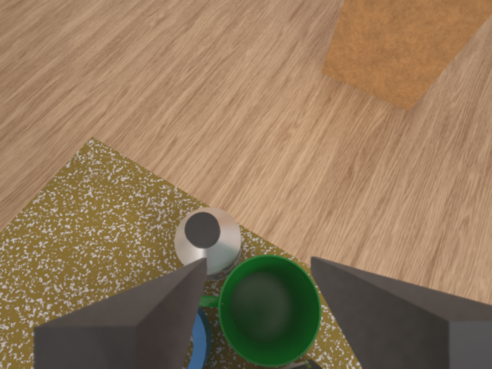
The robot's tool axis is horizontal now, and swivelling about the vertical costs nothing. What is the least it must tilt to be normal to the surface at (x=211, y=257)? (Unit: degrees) 37 deg
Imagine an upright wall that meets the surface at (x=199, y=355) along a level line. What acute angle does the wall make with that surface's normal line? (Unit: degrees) 0 deg
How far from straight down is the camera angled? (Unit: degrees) 23 deg
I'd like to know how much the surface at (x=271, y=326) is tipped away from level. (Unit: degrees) 0 deg
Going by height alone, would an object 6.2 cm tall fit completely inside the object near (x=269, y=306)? yes
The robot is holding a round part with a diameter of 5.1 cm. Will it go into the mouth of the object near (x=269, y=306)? yes
